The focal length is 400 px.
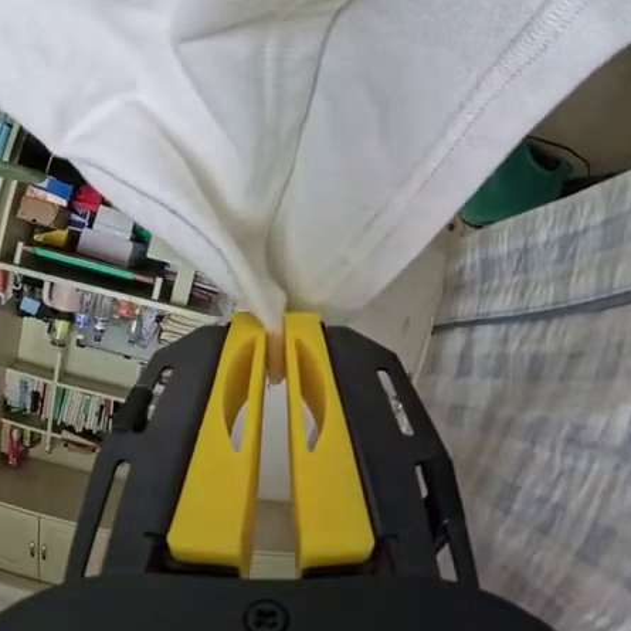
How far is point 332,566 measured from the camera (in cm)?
6.2

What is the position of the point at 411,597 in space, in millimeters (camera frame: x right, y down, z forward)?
(15, 42, 50)

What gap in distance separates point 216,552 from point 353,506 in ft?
0.085

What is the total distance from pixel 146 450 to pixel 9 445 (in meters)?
2.524

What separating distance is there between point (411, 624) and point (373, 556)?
0.057 ft

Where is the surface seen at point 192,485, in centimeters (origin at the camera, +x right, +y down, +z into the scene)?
(-2.3, 3.3, 7.0)

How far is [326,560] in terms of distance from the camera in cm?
6.2

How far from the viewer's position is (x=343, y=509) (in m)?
0.068

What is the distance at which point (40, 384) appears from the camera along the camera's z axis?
1.788 meters

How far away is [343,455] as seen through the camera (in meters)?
0.078

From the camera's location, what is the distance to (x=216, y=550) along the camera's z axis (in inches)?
2.36

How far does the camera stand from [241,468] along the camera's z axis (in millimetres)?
74

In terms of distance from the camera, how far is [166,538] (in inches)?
2.41

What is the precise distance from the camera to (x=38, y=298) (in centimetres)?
164.2

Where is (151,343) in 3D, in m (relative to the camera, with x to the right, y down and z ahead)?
(-0.826, 0.146, 1.891)
